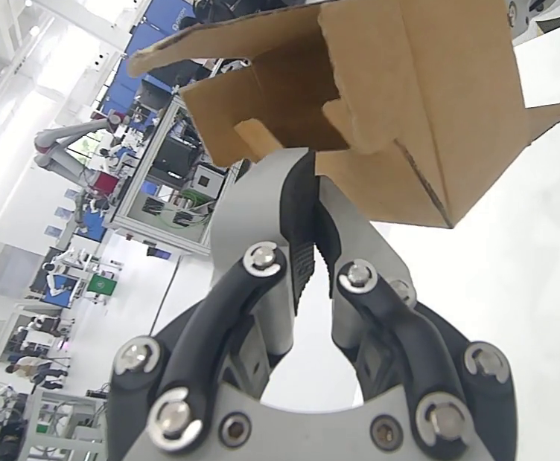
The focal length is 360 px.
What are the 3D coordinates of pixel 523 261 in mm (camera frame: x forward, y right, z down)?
(440, 315, 42)

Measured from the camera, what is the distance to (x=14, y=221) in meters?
7.68

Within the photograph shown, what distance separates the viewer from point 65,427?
12.623ft

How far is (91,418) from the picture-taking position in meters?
3.97

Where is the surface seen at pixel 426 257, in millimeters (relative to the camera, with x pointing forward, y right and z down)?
(573, 239, 45)

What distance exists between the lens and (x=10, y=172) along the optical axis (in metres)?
7.75

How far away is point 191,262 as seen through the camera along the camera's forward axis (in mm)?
3753

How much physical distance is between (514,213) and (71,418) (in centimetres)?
469.0

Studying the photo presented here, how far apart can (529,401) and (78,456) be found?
13.544 ft

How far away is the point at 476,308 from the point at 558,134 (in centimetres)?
26.5

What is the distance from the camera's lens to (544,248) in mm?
420

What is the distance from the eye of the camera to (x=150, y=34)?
22.706 feet

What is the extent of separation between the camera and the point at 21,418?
3.54 m

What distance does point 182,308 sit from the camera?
11.388 feet

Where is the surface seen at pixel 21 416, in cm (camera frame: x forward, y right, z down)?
(356.9, -239.6, 172.8)
